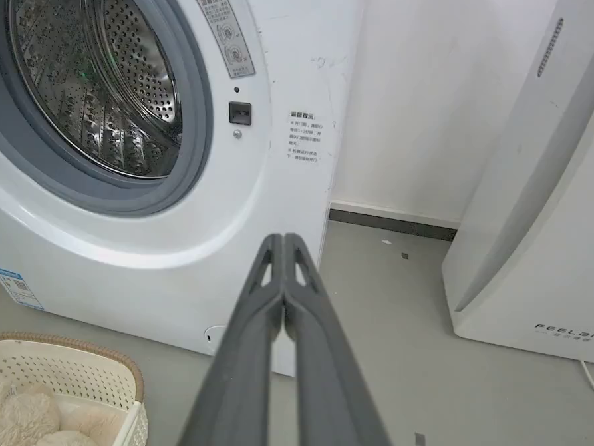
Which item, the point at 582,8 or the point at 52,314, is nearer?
the point at 582,8

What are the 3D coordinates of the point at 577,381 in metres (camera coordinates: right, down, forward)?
(0.545, 0.308, 0.643)

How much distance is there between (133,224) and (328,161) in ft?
0.988

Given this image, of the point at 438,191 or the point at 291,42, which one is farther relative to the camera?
the point at 438,191

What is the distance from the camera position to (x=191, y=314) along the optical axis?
52.0 cm

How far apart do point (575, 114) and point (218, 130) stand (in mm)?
454

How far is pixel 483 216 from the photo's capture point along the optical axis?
638mm

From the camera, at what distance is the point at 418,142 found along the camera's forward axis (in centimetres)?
80.6

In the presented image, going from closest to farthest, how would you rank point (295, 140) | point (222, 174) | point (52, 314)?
point (295, 140) → point (222, 174) → point (52, 314)

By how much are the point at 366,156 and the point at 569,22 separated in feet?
1.510

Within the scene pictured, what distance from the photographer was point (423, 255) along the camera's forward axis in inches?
35.46

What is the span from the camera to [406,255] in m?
0.897

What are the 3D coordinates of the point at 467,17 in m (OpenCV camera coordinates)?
(0.333, -0.401, 0.649)

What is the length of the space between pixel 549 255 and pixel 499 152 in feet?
0.666

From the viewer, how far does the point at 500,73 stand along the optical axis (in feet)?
2.270

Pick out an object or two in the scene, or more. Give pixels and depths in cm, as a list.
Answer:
- fluffy beige plush toy [19, 427]: 39.4 cm

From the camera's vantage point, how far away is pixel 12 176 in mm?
442

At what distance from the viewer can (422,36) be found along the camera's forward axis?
26.77 inches
